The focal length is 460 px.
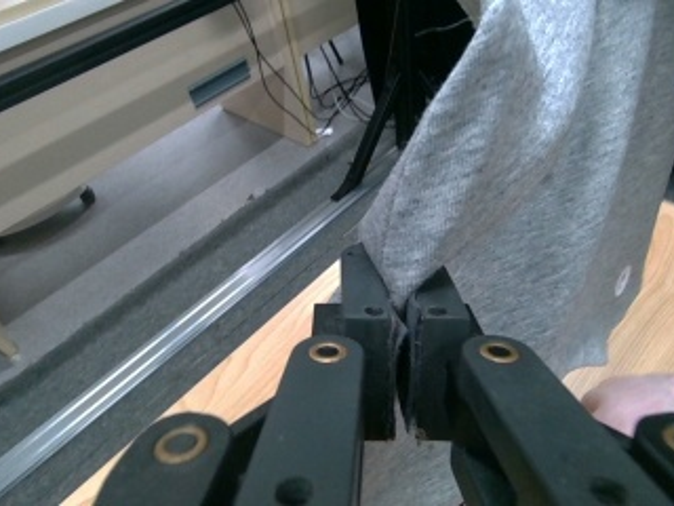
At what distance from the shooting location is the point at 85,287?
4.482ft

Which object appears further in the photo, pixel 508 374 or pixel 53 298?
pixel 53 298

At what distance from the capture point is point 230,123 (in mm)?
1895

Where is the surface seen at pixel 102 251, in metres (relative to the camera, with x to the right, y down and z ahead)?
(-0.757, -0.003, 1.465)

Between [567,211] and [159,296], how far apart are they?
4.265 feet

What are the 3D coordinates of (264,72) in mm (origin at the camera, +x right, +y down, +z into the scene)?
(-229, -569, 1436)

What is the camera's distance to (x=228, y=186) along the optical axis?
1596 mm

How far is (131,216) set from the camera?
1.57 m

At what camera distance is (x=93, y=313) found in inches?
50.88

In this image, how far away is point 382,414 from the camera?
8.2 cm

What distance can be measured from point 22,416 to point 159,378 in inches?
13.33

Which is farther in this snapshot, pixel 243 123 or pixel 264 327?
pixel 243 123

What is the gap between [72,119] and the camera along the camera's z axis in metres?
1.10

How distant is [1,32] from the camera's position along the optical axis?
0.89 metres

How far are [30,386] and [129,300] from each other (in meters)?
0.32

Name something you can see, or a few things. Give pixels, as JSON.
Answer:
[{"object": "grey fabric", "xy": [546, 180]}]

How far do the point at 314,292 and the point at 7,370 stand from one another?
115.8cm

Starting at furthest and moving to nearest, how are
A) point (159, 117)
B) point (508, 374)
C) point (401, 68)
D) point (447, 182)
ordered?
point (401, 68)
point (159, 117)
point (447, 182)
point (508, 374)
